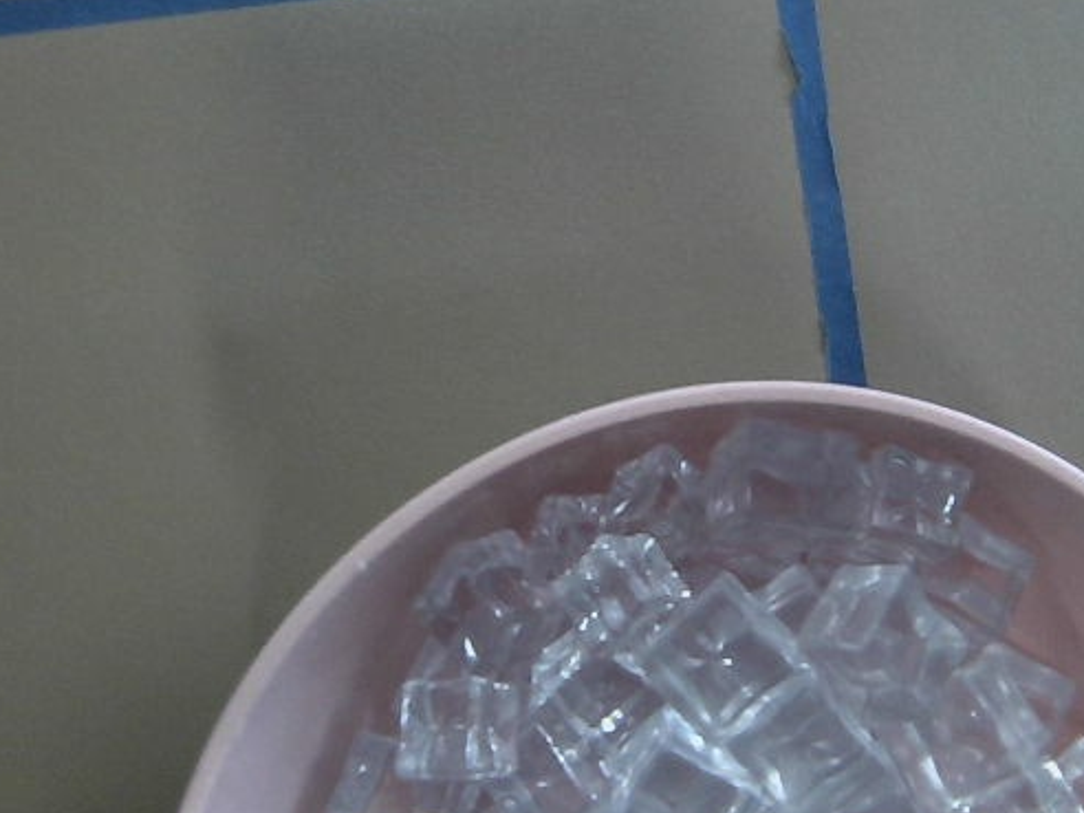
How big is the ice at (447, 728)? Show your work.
Physical size: about 2.3 cm
Edge pixels: (402, 728), (516, 728)
Size in the image = 516 - 402 = 114 px
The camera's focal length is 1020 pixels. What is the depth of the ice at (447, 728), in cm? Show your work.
Distance = focal length * physical size / size in the image = 1020 * 2.3 / 114 = 20.6 cm
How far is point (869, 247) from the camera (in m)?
0.273
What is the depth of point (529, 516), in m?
0.225
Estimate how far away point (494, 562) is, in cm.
21.9
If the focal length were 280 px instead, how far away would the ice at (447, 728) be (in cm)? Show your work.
Distance = focal length * physical size / size in the image = 280 * 2.3 / 114 = 5.6 cm
